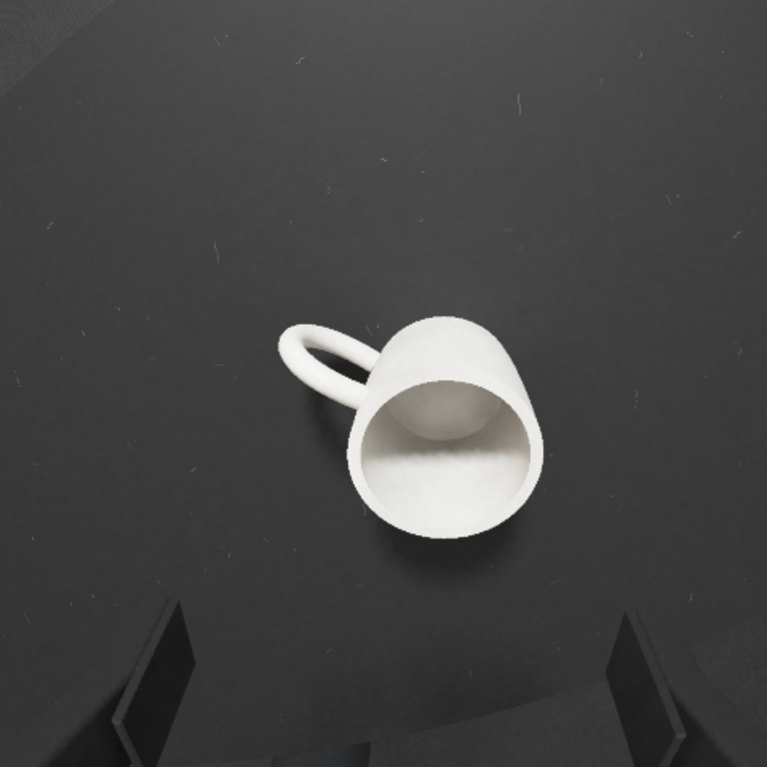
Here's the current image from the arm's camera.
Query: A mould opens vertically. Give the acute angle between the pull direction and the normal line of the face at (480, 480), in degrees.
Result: 89°
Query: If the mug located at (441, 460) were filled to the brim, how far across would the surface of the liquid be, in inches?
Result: 2.6 inches
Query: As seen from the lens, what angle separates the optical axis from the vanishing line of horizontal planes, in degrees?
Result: 67°
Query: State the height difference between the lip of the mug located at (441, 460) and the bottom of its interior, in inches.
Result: 2.8 inches
